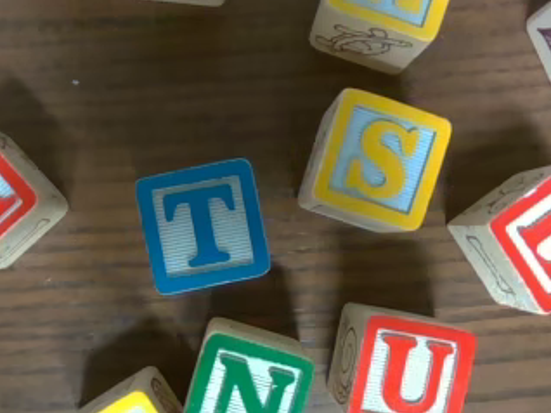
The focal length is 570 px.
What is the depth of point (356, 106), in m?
0.14
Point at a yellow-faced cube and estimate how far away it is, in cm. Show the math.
Pixel: (380, 148)
Edge pixels: (316, 143), (435, 183)
Size in pixels = sqrt((435 - 316)^2 + (183 - 143)^2) = 126 px
True size: about 3.2 cm
Distance from the camera = focal length * true size / size in pixels = 570 * 3.2 / 126 = 14.5 cm
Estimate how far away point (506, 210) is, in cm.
14.5
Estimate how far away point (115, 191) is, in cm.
17.1
